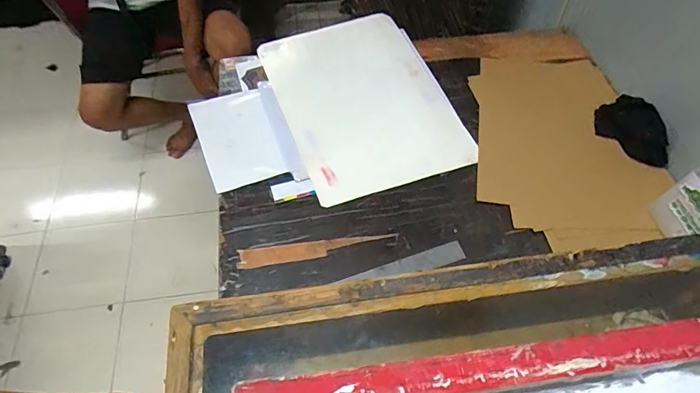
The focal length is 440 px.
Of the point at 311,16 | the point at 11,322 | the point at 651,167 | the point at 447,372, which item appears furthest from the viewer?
the point at 311,16

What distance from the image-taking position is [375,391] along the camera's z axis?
0.323 meters

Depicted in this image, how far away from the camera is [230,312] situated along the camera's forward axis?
436 mm

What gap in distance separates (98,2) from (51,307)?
37.69 inches

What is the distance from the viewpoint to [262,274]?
0.614 m

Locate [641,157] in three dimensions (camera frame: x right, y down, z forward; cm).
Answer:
(47.6, -6.4, 71.7)

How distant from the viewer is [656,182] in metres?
0.685

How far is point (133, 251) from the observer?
155.8 centimetres

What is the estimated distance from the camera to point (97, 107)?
1.407 metres

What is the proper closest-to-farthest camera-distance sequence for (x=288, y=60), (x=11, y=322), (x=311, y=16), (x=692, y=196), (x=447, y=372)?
(x=447, y=372), (x=692, y=196), (x=288, y=60), (x=11, y=322), (x=311, y=16)

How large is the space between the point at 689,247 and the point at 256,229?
52.8cm

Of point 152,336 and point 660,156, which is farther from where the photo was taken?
point 152,336

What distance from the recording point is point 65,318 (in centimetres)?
137.1

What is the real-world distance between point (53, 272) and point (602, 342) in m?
1.653

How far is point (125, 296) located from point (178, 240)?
0.783ft

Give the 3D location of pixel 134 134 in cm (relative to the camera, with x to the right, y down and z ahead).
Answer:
(-84.0, -24.3, 171.4)

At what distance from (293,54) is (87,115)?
922 millimetres

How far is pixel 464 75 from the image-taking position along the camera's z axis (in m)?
0.814

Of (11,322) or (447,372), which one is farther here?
(11,322)

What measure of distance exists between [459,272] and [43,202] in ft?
6.529

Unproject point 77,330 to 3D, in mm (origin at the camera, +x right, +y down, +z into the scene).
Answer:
(-856, 423, 1385)

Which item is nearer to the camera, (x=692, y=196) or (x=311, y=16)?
(x=692, y=196)

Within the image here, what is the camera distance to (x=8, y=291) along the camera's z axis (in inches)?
55.12
